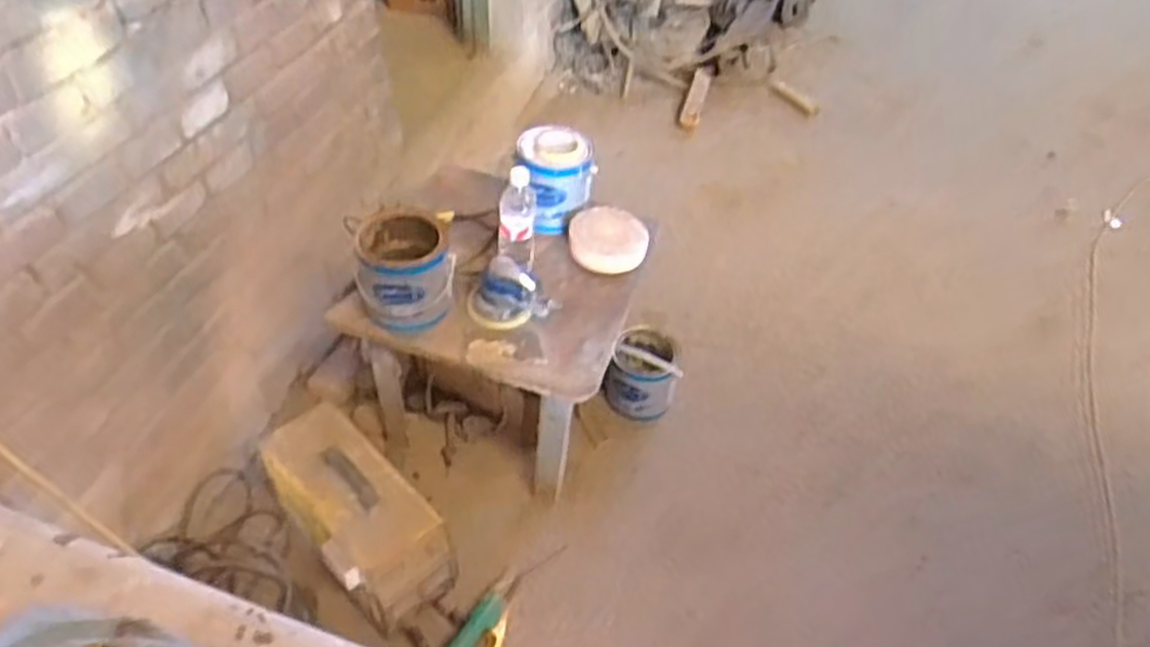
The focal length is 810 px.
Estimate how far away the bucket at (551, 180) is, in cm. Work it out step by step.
Edge pixels: (555, 124), (555, 235)
Physical span: about 22.2 cm
Span in pixels = 235 - 124 = 111 px
Depth = focal length * physical span / span in pixels = 810 * 22.2 / 111 = 162.0 cm
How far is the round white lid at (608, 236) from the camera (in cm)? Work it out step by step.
Edge pixels: (568, 240), (650, 240)
Physical span: about 16.0 cm
Span in pixels = 650 - 568 = 82 px
Depth = focal length * physical span / span in pixels = 810 * 16.0 / 82 = 158.0 cm
